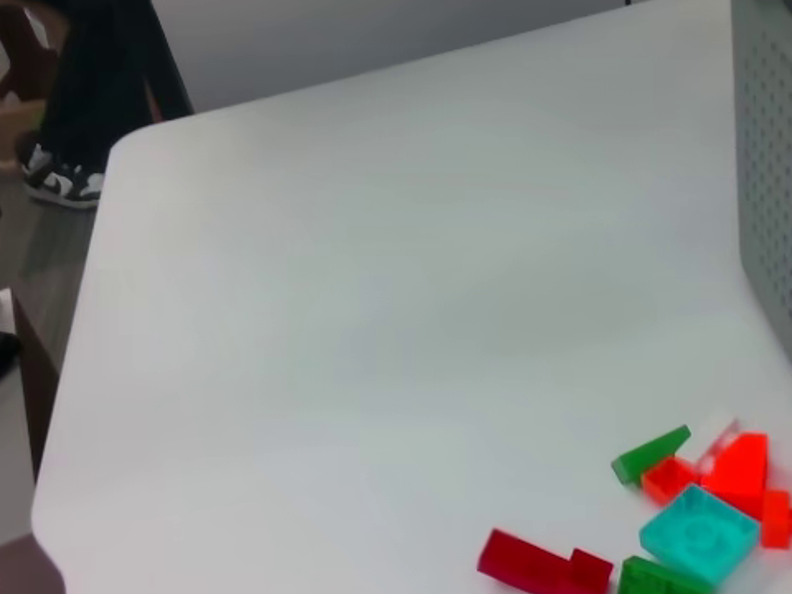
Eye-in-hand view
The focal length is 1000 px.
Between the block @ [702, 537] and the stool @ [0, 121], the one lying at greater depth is the stool.
